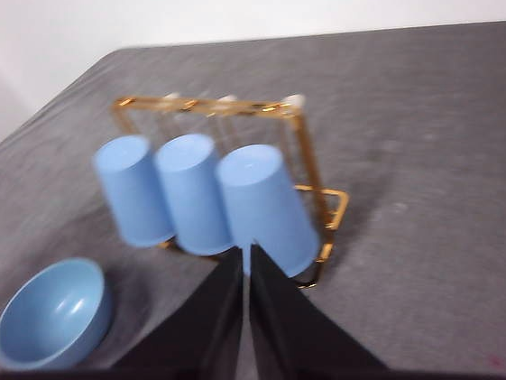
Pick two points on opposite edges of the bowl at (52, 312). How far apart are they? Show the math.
Physical span ≈ 12.2 cm
Opposite edges: (1, 315), (111, 312)
Span in the image = √((111 - 1)² + (315 - 312)²) = 110 px
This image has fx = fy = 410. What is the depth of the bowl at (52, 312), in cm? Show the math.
Depth = focal length × physical span / span in the image = 410 × 12.2 / 110 = 45.5 cm
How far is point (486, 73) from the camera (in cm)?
55.3
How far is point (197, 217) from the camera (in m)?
0.396
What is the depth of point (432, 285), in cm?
36.9
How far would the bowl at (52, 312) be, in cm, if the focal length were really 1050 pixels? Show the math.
Depth = focal length × physical span / span in the image = 1050 × 12.2 / 110 = 116.5 cm
